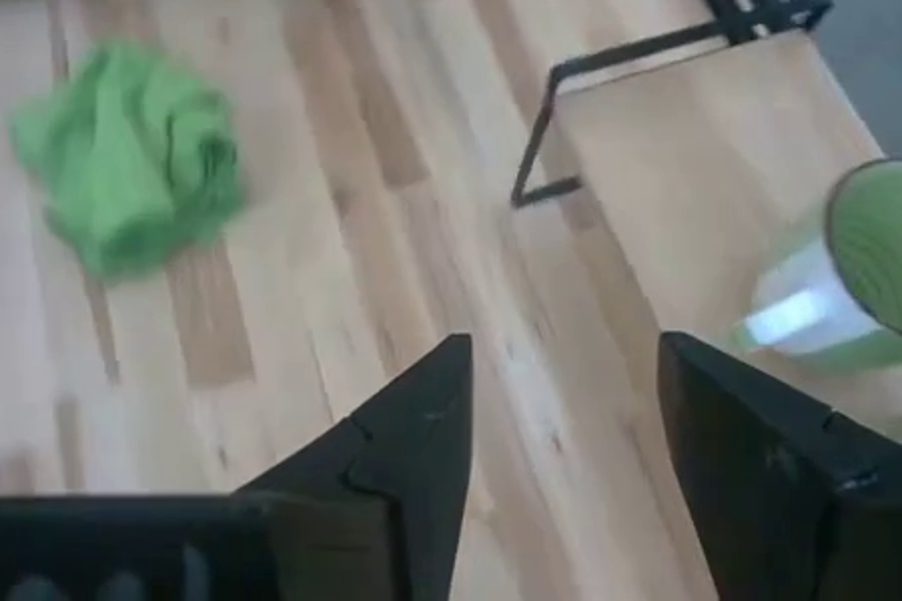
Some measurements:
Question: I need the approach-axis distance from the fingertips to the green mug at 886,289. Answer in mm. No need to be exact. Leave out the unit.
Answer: 190

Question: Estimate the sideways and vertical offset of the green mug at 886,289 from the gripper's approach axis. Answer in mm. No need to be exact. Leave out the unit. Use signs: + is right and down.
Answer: (175, 74)

